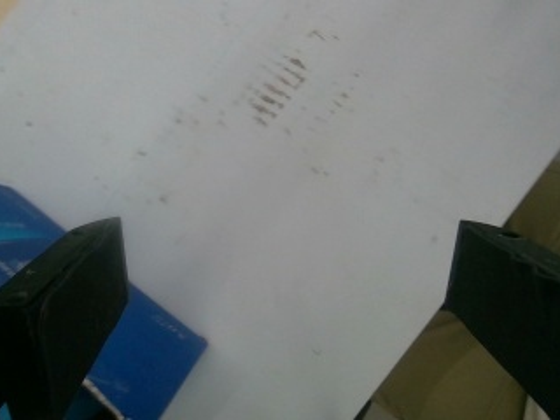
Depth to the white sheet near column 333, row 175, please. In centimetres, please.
35.9 cm from the camera.

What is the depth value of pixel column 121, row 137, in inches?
Approximately 14.0 in.

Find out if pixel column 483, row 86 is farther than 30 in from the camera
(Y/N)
N

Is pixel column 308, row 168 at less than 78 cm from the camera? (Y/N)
Y

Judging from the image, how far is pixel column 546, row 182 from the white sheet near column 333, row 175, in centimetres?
roughly 32.1 cm

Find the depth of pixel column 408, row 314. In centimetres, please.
About 35.3 cm.

